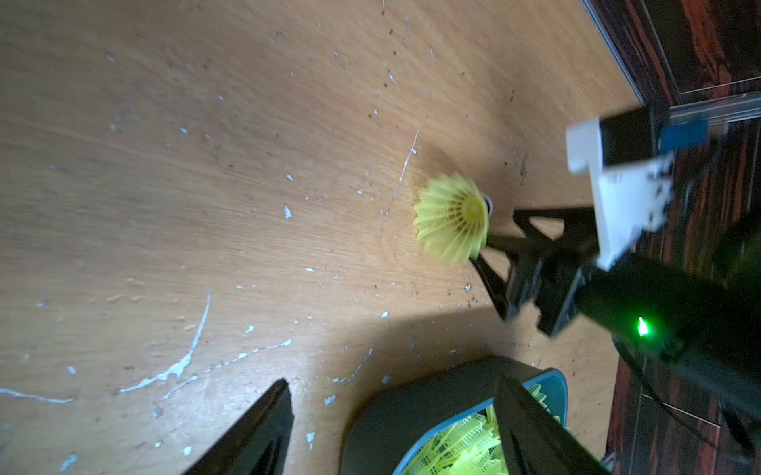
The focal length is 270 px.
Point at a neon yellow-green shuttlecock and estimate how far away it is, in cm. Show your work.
Pixel: (453, 213)
Opposite edges: (442, 177), (460, 261)
Apparent size = sqrt((460 - 442)^2 + (261 - 177)^2) = 86 px
Physical size ≈ 7.5 cm
Distance from the camera = focal length * physical size / apparent size = 270 * 7.5 / 86 = 23.5 cm
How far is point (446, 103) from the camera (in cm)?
24.8
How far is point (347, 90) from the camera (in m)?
0.192
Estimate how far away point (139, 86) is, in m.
0.132
